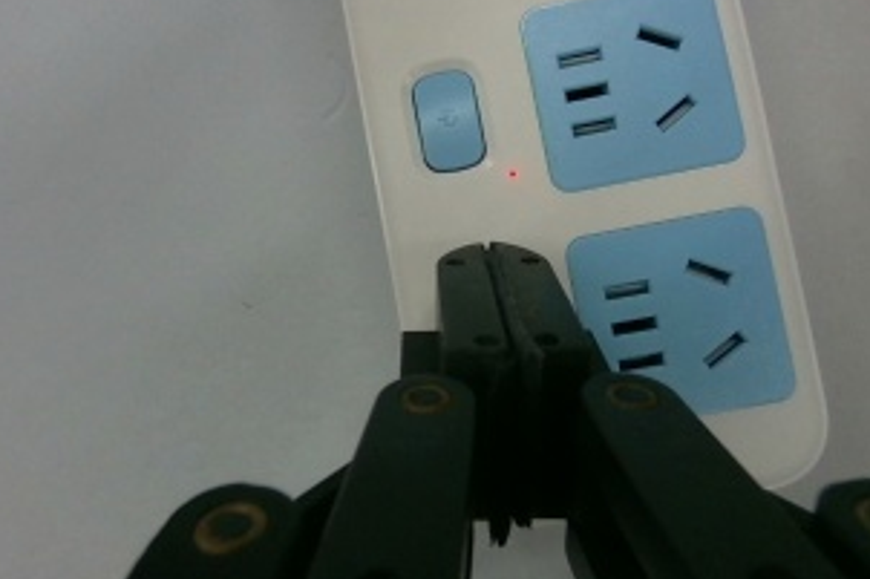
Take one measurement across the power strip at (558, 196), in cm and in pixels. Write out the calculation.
Physical span ≈ 6.9 cm
Edge pixels: (386, 227), (772, 158)
Apparent span = √((772 - 386)² + (227 - 158)²) = 392 px
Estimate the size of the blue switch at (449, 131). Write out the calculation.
Physical span ≈ 1.8 cm
Edge pixels: (440, 72), (456, 169)
Apparent span = √((456 - 440)² + (169 - 72)²) = 98 px
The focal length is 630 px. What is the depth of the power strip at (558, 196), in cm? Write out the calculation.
Depth = focal length × physical span / apparent span = 630 × 6.9 / 392 = 11.1 cm
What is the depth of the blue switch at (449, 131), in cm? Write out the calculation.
Depth = focal length × physical span / apparent span = 630 × 1.8 / 98 = 11.6 cm
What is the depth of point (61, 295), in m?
0.149
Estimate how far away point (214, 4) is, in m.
0.149
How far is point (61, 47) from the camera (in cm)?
15.2
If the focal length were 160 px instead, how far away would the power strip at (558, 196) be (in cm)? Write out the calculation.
Depth = focal length × physical span / apparent span = 160 × 6.9 / 392 = 2.8 cm
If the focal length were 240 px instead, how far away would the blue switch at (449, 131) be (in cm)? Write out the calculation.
Depth = focal length × physical span / apparent span = 240 × 1.8 / 98 = 4.4 cm
